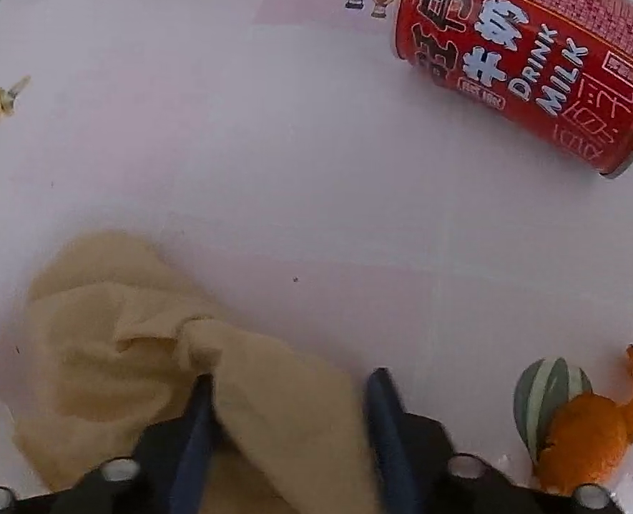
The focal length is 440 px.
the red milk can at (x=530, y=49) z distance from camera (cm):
11.0
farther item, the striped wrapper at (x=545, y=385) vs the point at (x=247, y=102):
point at (x=247, y=102)
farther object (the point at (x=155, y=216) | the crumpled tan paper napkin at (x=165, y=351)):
point at (x=155, y=216)
